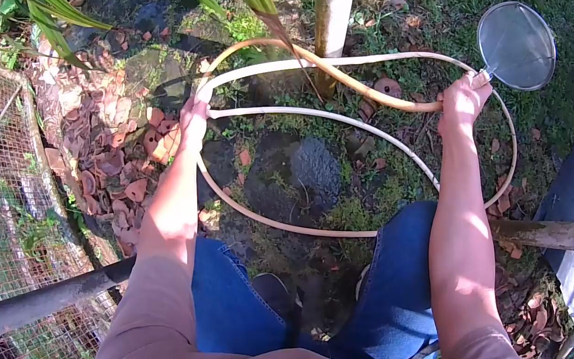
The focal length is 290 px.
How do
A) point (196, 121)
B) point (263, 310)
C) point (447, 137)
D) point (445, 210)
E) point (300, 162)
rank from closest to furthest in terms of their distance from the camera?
point (445, 210), point (447, 137), point (263, 310), point (196, 121), point (300, 162)

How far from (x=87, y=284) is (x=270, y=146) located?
596 millimetres

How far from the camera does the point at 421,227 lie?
381 millimetres

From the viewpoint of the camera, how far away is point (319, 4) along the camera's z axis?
0.387 metres

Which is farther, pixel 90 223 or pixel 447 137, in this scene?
pixel 90 223

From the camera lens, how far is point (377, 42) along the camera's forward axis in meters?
0.787

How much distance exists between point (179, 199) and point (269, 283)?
41.0cm

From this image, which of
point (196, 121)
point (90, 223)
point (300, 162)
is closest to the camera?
point (196, 121)

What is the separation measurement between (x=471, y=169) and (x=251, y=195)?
0.559 m

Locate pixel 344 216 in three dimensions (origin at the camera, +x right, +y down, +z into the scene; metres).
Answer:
(0.153, 0.099, 0.746)

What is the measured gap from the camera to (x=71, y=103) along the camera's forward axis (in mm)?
810

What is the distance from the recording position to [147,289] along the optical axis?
0.855 ft

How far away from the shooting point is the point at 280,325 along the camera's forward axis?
18.68 inches

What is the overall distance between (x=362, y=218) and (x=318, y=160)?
0.199m

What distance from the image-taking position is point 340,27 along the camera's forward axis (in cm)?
45.2

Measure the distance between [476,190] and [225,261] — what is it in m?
0.419

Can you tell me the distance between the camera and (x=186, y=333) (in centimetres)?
25.1

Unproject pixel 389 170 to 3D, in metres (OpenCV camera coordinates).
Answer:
(0.286, -0.024, 0.757)

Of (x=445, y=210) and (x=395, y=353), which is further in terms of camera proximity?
(x=395, y=353)

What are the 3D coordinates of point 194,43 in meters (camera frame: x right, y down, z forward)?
(-0.300, -0.433, 0.805)

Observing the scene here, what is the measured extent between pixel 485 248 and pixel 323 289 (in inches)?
20.01

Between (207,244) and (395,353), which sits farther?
(207,244)

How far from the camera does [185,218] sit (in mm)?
426
